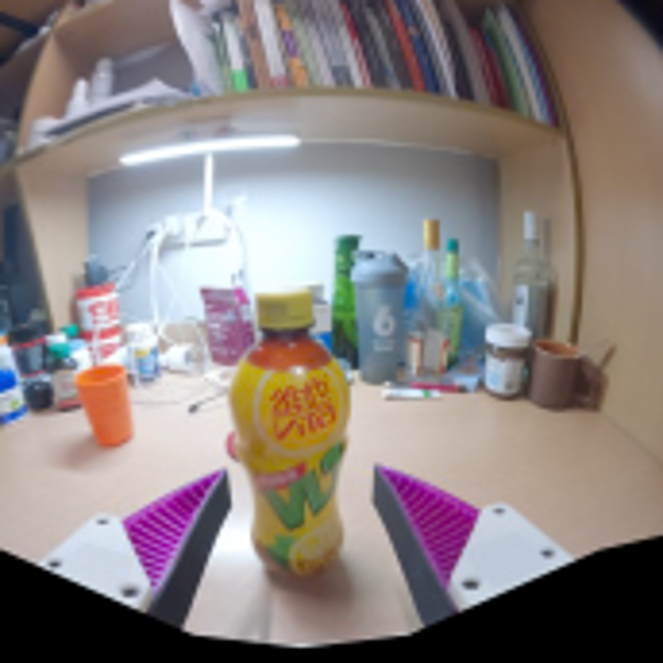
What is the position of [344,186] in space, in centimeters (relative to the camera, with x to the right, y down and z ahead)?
(3.5, -32.1, 70.1)

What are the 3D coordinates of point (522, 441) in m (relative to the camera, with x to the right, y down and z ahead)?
(0.257, 0.142, 0.378)

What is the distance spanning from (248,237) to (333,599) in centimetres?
69.4

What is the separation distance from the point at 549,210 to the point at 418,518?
2.128ft

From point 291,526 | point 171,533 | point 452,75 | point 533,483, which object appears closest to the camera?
point 171,533

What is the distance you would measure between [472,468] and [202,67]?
0.676m

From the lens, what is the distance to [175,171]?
647 mm

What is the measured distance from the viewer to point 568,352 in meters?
0.476

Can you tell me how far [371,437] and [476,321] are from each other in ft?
1.142

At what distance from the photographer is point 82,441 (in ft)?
1.158

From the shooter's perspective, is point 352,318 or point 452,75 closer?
point 452,75

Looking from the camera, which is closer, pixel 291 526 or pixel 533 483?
pixel 291 526

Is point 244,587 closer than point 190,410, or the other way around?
point 244,587

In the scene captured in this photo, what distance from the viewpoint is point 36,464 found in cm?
27.5

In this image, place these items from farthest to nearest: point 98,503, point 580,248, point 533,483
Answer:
1. point 580,248
2. point 533,483
3. point 98,503

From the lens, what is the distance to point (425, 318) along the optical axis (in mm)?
584

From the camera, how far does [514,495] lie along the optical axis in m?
0.281

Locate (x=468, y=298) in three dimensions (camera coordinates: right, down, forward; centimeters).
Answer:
(26.3, -6.3, 60.7)

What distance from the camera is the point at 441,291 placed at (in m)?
0.589

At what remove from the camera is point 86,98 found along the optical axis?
1.175 feet

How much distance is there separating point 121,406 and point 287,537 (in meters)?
0.299

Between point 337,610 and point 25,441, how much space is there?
479 mm

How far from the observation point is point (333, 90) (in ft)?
1.244
